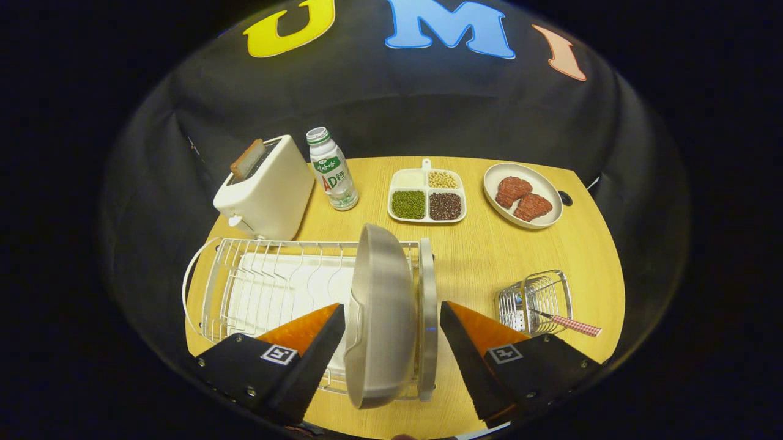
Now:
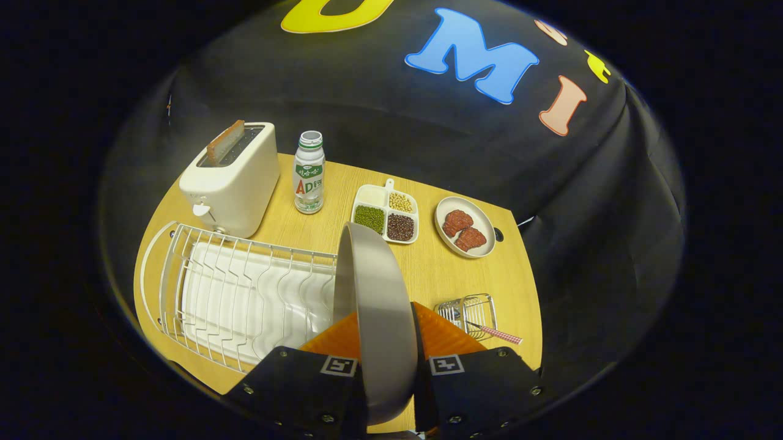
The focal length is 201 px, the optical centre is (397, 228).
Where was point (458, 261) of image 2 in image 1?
[521, 234]
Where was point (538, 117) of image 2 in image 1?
[550, 65]
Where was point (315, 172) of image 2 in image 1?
[333, 164]
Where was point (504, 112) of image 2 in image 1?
[515, 67]
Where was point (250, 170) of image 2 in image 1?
[272, 177]
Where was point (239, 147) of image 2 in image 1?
[261, 161]
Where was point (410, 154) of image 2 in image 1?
[443, 131]
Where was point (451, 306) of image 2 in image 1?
[512, 292]
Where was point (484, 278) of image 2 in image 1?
[556, 250]
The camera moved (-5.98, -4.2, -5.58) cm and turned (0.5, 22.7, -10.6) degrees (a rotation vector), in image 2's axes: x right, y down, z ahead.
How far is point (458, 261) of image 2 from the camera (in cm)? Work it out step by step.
Same point in image 1: (521, 234)
Lens distortion: too large to triangulate
Depth: about 46.7 cm
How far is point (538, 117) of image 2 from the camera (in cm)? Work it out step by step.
Same point in image 1: (550, 65)
Lens distortion: too large to triangulate
Depth: about 43.8 cm
